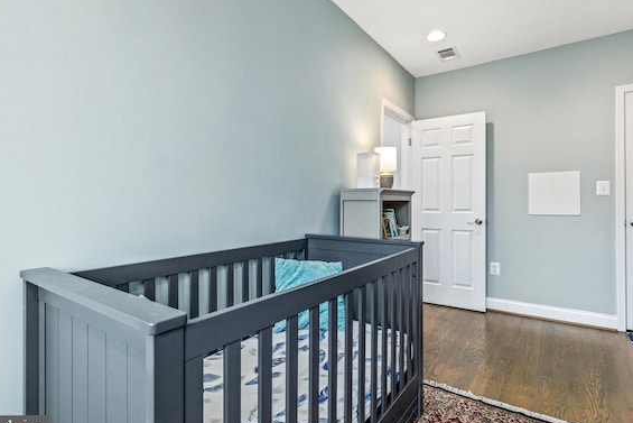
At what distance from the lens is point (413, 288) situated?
1701mm

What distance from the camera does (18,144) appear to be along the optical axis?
1080 mm

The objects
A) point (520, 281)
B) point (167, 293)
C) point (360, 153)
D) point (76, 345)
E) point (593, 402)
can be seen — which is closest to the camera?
point (76, 345)

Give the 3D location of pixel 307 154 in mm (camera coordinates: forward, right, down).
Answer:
(2240, -56, -379)

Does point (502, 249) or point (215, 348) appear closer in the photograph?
point (215, 348)

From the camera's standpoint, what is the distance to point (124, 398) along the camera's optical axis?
2.28 ft

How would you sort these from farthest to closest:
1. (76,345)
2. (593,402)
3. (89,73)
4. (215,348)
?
(593,402) > (89,73) > (76,345) > (215,348)

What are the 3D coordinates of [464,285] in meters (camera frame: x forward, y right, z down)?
(3.37, 1.48, 0.74)

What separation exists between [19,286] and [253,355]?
2.74 ft

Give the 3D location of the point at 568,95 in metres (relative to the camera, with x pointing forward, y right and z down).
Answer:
(2.96, 2.29, -1.05)

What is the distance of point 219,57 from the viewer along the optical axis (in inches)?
65.0

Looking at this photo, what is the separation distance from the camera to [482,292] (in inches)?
129

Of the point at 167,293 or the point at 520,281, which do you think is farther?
the point at 520,281

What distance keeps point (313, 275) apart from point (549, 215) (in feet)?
8.28

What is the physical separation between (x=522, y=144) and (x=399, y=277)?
2.49 metres

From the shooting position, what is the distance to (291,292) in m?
0.91

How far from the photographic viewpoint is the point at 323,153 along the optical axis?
238 centimetres

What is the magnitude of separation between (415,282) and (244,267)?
871 millimetres

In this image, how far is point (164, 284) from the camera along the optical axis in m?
1.48

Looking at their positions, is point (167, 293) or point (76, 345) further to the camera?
point (167, 293)

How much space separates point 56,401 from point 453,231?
10.6ft

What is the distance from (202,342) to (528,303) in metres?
3.42

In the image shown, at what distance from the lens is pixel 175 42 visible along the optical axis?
146cm
